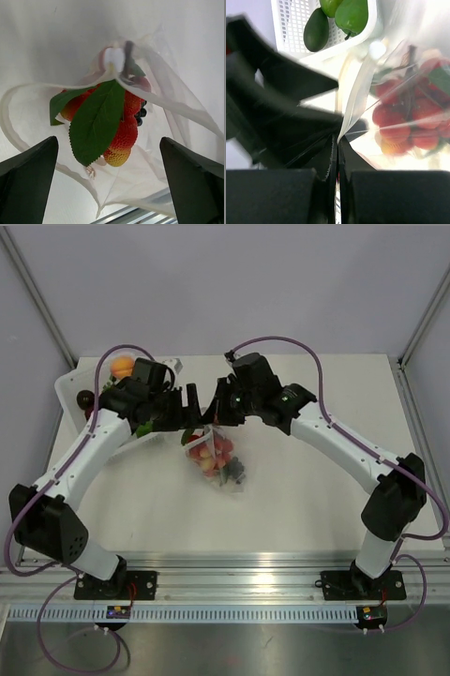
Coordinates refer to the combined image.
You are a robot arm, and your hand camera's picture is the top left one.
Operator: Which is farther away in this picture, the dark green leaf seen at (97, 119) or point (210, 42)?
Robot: Farther: point (210, 42)
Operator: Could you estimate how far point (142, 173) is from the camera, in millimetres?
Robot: The camera is 415 mm from point (142, 173).
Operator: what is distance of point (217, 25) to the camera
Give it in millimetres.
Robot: About 411 mm.
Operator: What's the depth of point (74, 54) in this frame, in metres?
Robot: It's roughly 0.314 m from the lens.
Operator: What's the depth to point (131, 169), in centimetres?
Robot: Approximately 40.2 cm.
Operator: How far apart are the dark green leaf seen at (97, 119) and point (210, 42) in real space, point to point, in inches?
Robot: I get 14.1 in.
